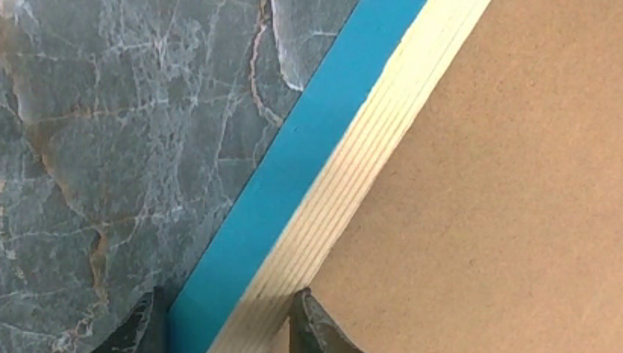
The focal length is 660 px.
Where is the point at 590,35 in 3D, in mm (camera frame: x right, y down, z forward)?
(71, -36, 181)

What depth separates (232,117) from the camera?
0.143 meters

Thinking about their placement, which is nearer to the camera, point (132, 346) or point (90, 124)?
point (132, 346)

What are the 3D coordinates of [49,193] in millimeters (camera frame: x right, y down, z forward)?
(-52, 3, 126)

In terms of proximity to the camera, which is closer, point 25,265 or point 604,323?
point 25,265

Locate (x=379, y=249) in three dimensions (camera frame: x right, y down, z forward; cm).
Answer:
(1.7, 1.9, 16.9)

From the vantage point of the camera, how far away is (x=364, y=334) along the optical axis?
177 mm

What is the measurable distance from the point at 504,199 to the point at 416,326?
43 millimetres

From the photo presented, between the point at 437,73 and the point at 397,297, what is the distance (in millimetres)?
62

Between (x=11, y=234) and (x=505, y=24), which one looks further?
(x=505, y=24)

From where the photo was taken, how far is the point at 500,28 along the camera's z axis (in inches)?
6.45

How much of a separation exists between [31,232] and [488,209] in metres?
0.120

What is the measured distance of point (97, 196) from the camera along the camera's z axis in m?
0.132

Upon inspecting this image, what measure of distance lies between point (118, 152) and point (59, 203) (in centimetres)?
1.6

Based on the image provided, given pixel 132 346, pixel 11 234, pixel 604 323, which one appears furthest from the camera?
pixel 604 323

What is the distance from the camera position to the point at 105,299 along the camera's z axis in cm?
14.0

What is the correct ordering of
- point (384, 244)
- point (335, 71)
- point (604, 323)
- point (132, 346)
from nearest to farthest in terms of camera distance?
point (132, 346), point (335, 71), point (384, 244), point (604, 323)

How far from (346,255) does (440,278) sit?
3.5cm

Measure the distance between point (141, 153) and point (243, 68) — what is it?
2.8cm

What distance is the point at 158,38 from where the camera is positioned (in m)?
0.129

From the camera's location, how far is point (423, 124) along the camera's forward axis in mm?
162

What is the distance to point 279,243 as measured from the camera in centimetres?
14.5

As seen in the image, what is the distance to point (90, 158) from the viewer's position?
129mm
